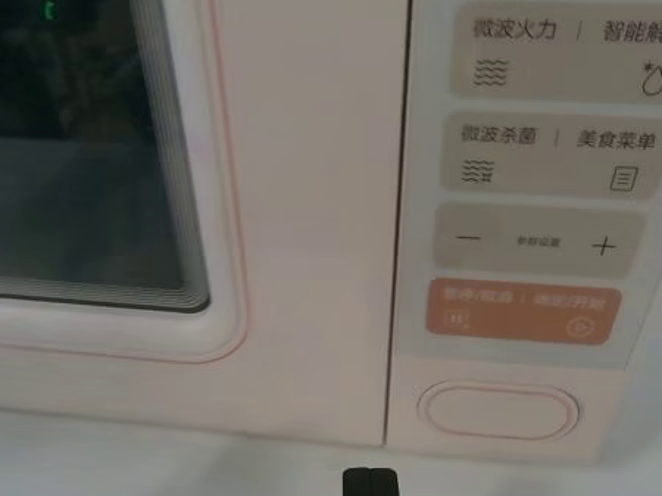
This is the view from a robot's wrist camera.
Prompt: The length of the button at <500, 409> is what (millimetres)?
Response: 57

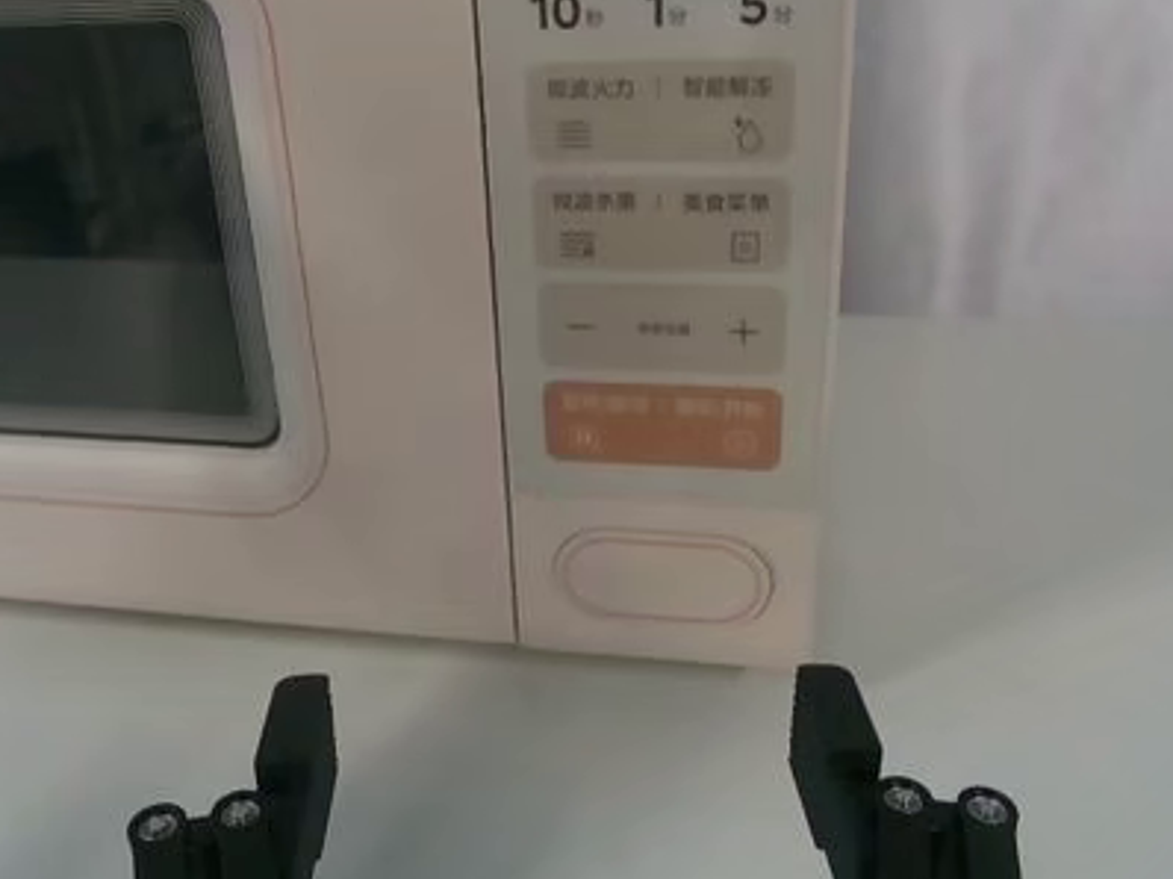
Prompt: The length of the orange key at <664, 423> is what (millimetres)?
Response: 57

